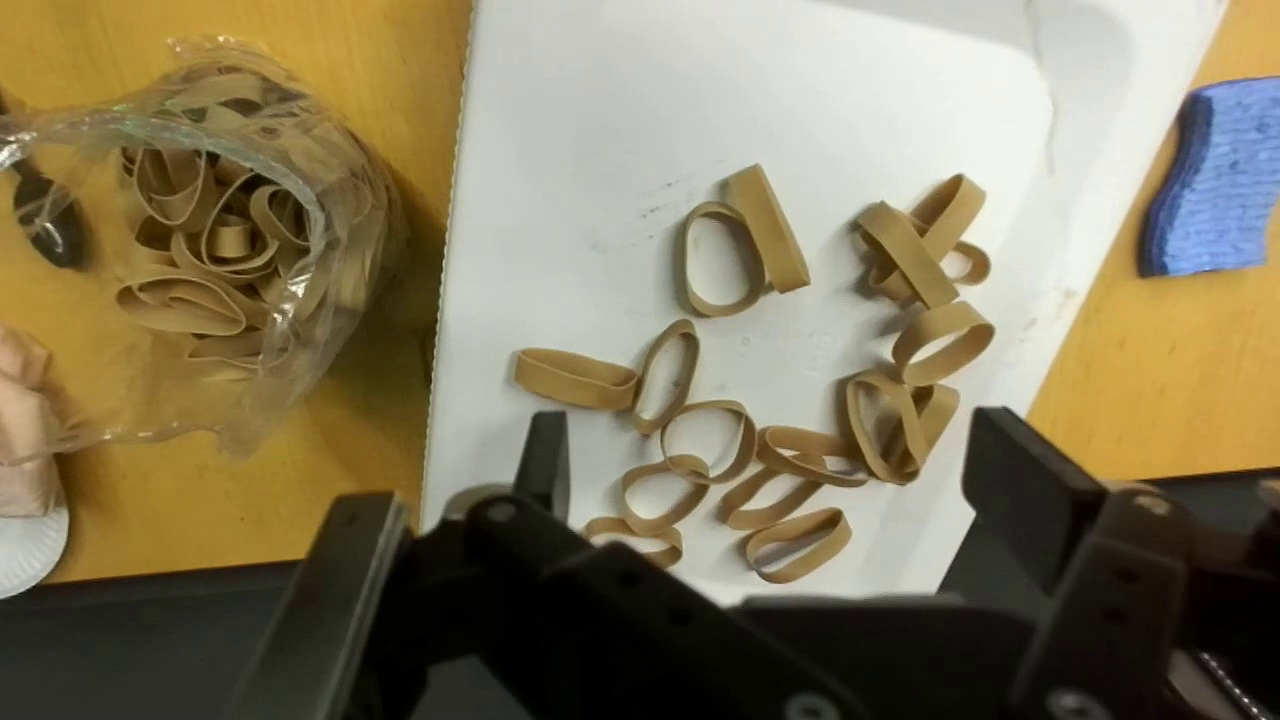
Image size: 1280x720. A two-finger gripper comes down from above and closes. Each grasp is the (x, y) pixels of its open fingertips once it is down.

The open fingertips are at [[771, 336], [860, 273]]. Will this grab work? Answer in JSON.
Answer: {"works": false, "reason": "misses"}

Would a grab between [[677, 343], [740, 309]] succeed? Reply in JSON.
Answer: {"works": false, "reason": "misses"}

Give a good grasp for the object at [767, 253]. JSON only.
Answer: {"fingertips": [[727, 249], [810, 206]]}

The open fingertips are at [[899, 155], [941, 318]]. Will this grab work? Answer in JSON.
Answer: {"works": false, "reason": "blocked"}

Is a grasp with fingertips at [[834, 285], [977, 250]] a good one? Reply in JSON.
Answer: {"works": true}

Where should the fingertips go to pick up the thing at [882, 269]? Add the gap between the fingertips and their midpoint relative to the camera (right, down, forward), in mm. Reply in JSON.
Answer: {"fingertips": [[854, 293], [998, 182]], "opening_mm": 70, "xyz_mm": [118, -49, 302]}

